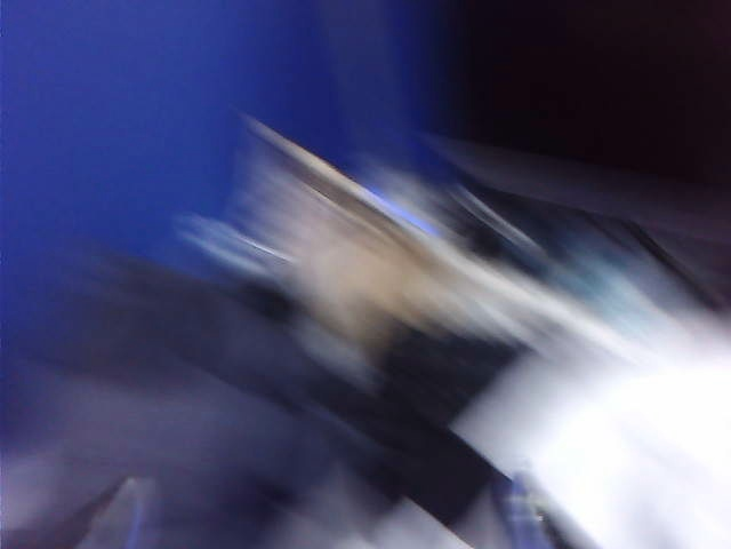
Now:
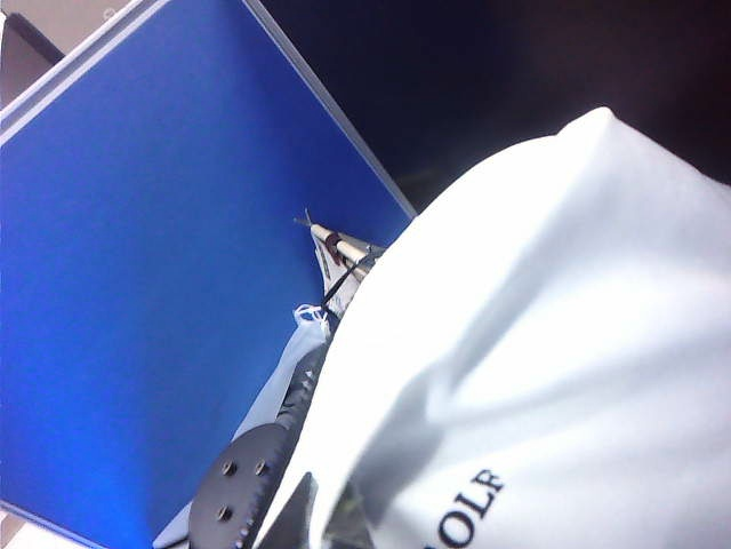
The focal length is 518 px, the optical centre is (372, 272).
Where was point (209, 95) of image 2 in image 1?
out of view
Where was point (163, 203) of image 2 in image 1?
out of view
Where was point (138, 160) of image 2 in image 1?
out of view
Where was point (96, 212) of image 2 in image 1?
out of view
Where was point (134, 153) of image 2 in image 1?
out of view
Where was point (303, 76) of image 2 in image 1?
out of view
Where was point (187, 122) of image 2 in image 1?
out of view
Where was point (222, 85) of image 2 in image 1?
out of view
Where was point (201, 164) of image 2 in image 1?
out of view
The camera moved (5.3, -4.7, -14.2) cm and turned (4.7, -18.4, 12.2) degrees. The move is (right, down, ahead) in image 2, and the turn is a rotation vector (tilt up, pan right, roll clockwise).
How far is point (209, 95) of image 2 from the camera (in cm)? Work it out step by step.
In image 1: out of view, so can't triangulate
Estimated depth: about 61.4 cm
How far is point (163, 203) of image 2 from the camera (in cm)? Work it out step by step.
In image 1: out of view, so can't triangulate
Estimated depth: about 59.3 cm
